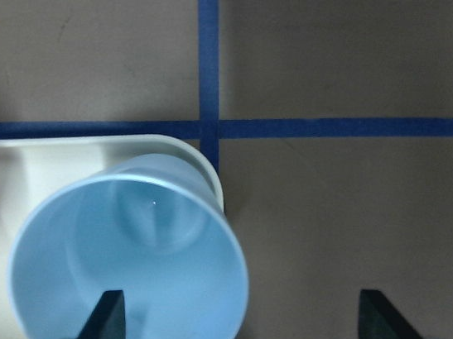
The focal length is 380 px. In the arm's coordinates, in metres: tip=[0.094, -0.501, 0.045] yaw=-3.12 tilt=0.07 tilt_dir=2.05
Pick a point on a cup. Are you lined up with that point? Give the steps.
Cup: at (141, 228)
Going straight down, the gripper lands at: (235, 247)
Offset right in the image ≈ -0.051 m
Offset up in the image ≈ 0.014 m
Image right, in the arm's axes = (cos(yaw), sin(yaw)) = (cos(-3.12), sin(-3.12)) = (-1.000, -0.022)
Image up, in the arm's axes = (-sin(yaw), cos(yaw)) = (0.022, -1.000)
Move = offset right × image right + offset up × image up = -0.051 × (-1.000, -0.022) + 0.014 × (0.022, -1.000) = (0.051, -0.013) m
Goal = tip + move = (0.094, -0.501) + (0.051, -0.013) = (0.145, -0.514) m
Distance to move = √(0.051² + (-0.013)²) = 0.053 m
Lined up (within 0.02 m)? 0.053 ≥ 0.02, so no
